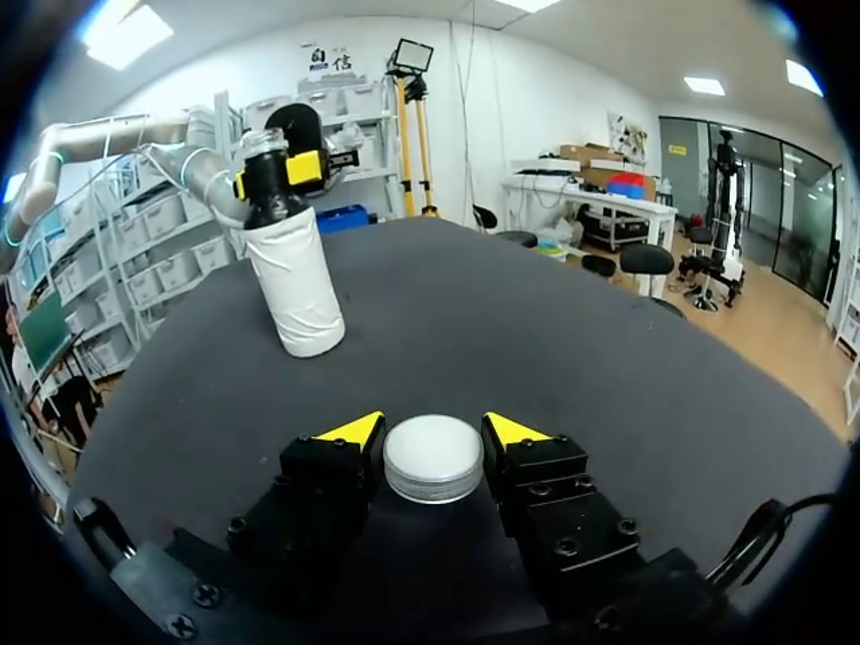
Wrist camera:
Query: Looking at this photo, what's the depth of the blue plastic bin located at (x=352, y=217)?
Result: Close to 1.748 m.
